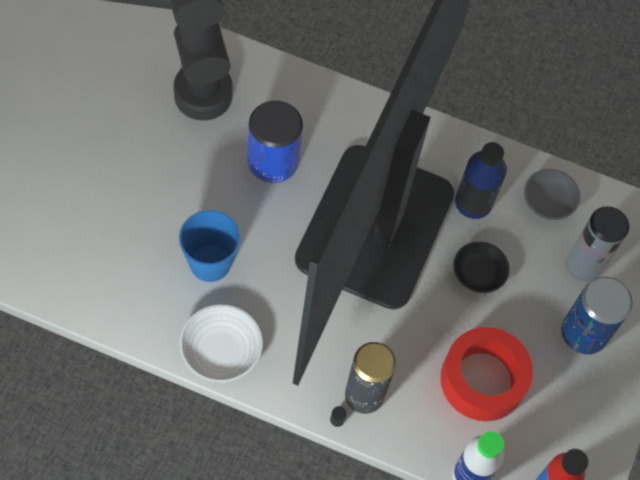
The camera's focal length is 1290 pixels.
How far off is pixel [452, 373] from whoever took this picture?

1.67 m

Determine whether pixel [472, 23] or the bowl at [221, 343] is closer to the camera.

The bowl at [221, 343]

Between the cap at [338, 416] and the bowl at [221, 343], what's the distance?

0.19 m

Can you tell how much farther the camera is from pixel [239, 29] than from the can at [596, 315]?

1.25 m

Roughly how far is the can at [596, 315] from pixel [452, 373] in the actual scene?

0.20 m

